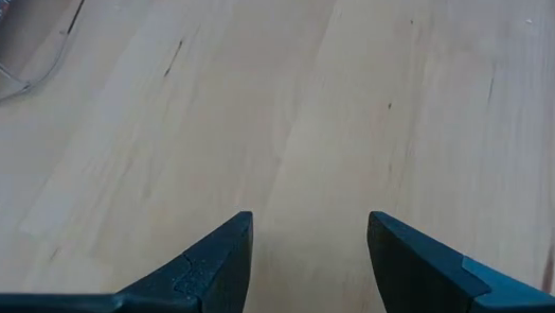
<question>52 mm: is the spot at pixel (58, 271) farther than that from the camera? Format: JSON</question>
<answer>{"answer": true}</answer>
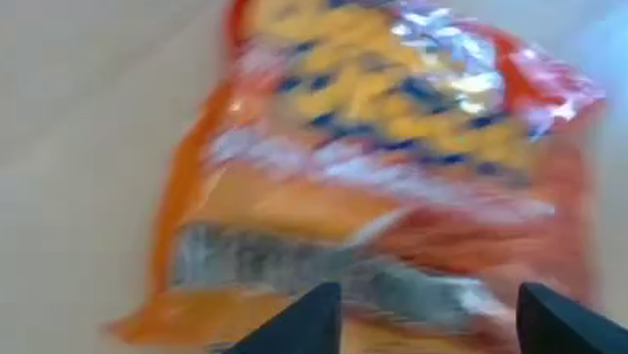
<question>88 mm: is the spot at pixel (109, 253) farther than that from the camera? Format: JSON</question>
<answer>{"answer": true}</answer>
